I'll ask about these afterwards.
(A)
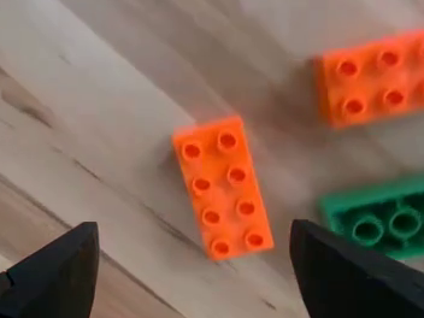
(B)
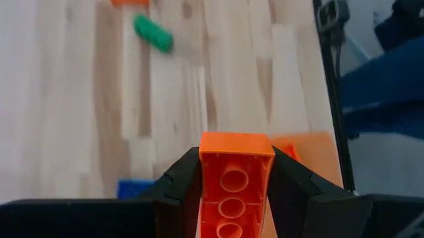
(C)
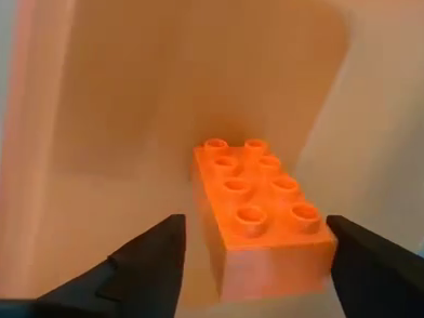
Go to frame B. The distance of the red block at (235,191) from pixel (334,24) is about 0.413 meters.
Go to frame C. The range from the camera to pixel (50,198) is 0.136 meters.
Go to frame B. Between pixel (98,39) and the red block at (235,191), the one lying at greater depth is pixel (98,39).
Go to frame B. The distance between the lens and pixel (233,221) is 0.097 meters.
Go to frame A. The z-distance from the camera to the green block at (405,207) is 0.180 meters.
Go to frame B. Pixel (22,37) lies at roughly 0.321 meters from the camera.
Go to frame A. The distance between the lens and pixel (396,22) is 0.189 meters.
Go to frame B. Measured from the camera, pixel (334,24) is 0.383 meters away.
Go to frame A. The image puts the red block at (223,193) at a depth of 0.179 meters.
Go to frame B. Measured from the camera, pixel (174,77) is 0.351 meters away.
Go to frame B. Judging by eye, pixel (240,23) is 0.389 meters from the camera.
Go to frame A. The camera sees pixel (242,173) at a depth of 0.177 meters.
